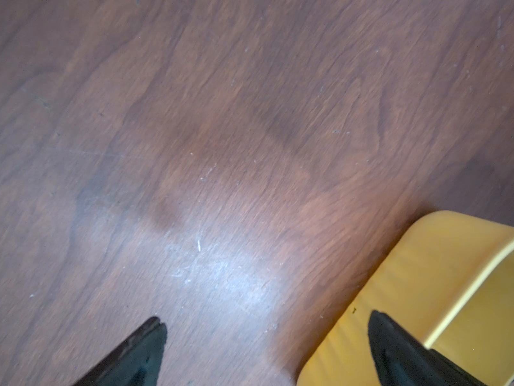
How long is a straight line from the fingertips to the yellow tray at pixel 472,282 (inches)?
4.9
